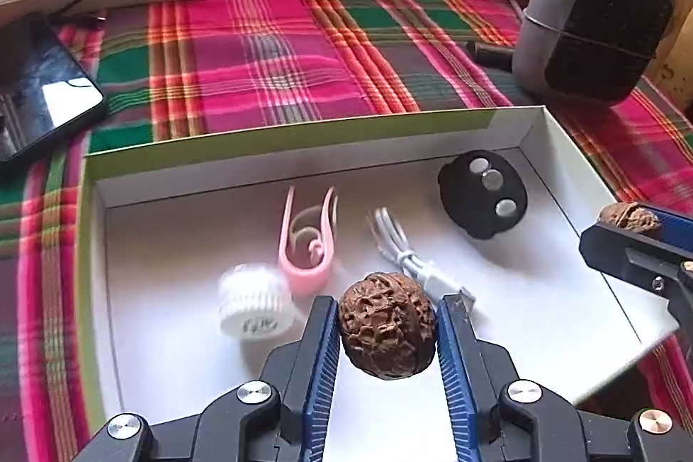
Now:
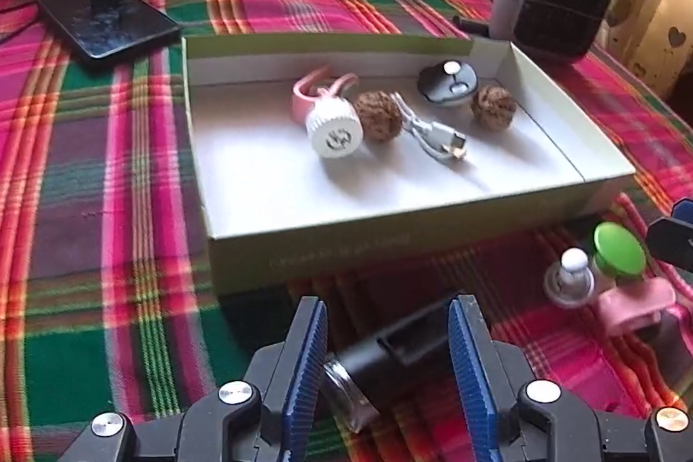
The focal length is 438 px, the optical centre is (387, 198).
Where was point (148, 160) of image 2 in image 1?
[61, 338]
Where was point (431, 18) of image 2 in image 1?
[439, 46]
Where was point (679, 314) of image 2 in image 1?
out of view
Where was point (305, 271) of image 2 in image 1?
out of view
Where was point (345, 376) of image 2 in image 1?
out of view
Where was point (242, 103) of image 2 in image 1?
[173, 237]
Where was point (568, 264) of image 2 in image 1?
out of view
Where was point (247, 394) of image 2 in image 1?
on the gripper
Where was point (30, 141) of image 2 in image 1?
out of view
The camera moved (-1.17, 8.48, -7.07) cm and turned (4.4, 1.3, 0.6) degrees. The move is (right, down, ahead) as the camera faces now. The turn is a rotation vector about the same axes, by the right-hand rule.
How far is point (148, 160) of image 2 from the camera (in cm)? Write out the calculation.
In image 1: (61, 338)
Lens distortion: too large to triangulate
Estimated depth ~ 19.3 cm
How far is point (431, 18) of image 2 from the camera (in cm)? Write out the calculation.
In image 1: (439, 46)
Lens distortion: too large to triangulate
Estimated depth ~ 41.0 cm
